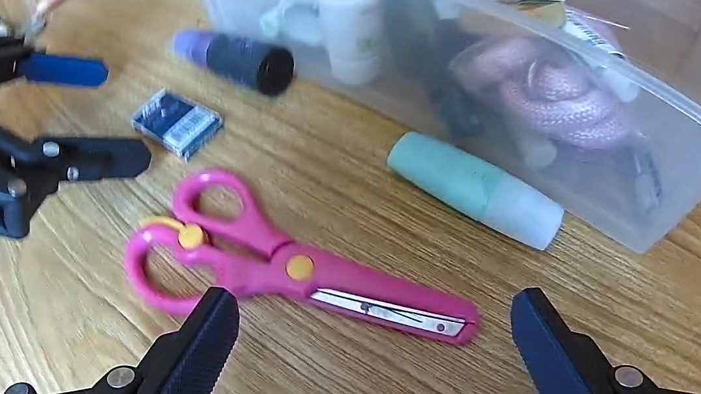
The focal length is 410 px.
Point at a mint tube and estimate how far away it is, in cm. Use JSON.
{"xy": [473, 186], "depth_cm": 14.4}
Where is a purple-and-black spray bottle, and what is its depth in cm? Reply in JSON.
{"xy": [237, 59], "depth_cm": 18.0}
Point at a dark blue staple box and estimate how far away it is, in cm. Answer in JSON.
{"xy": [177, 121], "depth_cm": 17.8}
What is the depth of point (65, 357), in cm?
11.4
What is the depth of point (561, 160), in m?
0.14
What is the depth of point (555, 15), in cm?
13.4
